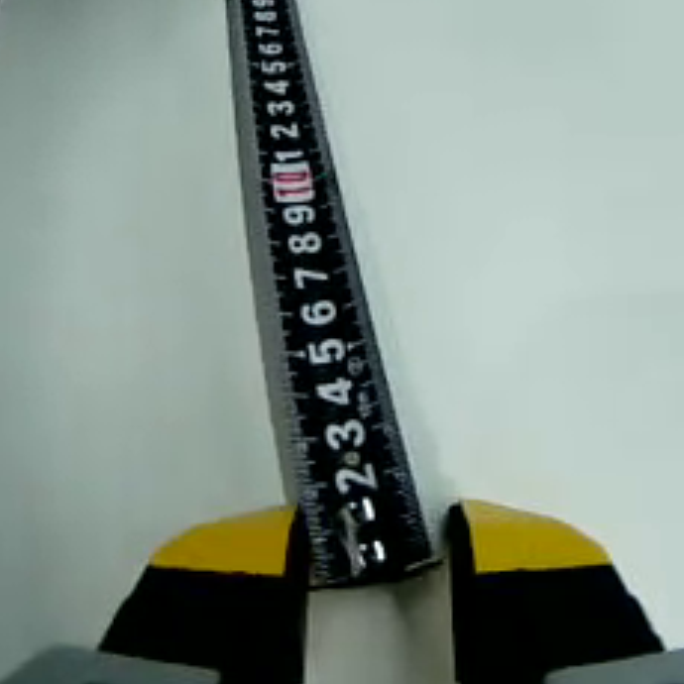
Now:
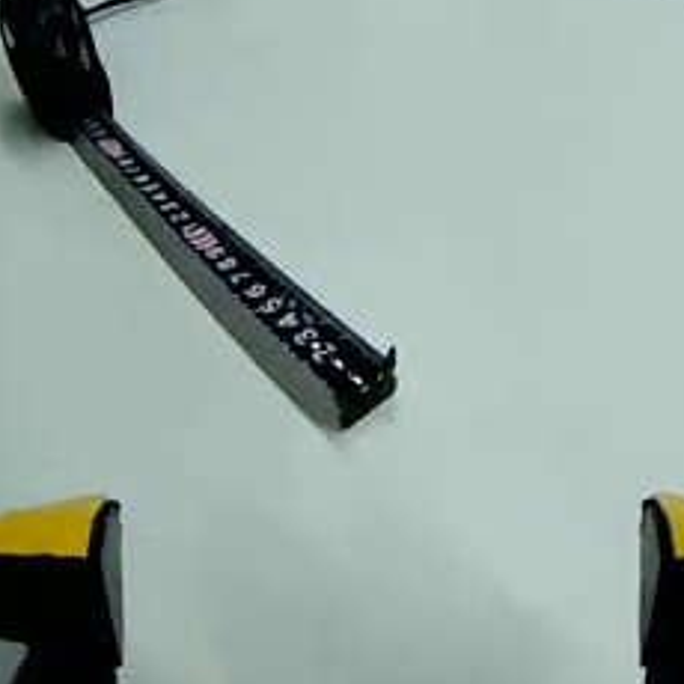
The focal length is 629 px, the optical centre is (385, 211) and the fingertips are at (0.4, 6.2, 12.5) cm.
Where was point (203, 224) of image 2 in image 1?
[307, 152]
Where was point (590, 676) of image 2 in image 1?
out of view
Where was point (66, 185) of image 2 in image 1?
[195, 27]
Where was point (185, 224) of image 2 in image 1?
[284, 148]
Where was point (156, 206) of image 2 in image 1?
[261, 101]
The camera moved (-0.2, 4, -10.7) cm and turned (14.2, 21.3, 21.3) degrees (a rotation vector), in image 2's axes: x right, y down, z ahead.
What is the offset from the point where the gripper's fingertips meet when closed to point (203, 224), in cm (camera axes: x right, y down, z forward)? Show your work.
Same point in image 1: (307, 152)
Lens distortion: small
Without the rotation = (307, 152) rotated by (-14.2, -21.3, -21.3) degrees = (59, 395)
Shift in y = 395 − 224 = 171 px
Pixels from centre = 395 − 211 = 184 px
Depth = (focal length × move down − pixels from centre × move ahead) ÷ shift = (629 × 4 − 184 × (-10.7)) ÷ 171 = (2516 − (-1968.8)) ÷ 171 = 4484.8 ÷ 171 = 26.2 cm
Right of the camera ≈ -7.8 cm
Down from the camera ≈ 0.5 cm
Offset = (right, down, depth) − fingertips = (-7.8, 0.5, 26.2) − (0.4, 6.2, 12.5) = (-8.2, -5.7, 13.7) cm
Between the fingers? no
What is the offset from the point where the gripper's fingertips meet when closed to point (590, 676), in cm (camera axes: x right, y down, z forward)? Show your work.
Same point in image 1: out of view, so can't triangulate
Estimated depth ≈ 13.1 cm
Right of the camera ≈ 5.6 cm
Down from the camera ≈ 12.7 cm
Offset = (right, down, depth) − fingertips = (5.6, 12.7, 13.1) − (0.4, 6.2, 12.5) = (5.2, 6.5, 0.6) cm
Between the fingers? no
